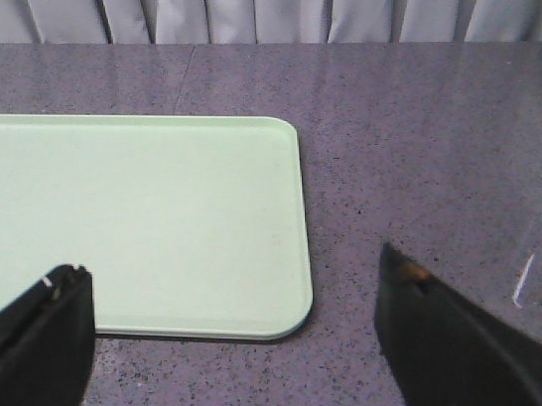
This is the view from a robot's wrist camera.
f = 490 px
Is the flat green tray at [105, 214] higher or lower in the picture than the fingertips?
Higher

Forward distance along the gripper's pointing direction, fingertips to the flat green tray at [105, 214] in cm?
About 27.9 cm

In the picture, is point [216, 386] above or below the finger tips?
Below

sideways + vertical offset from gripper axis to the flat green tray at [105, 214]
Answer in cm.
Left 10.4 cm, down 11.9 cm

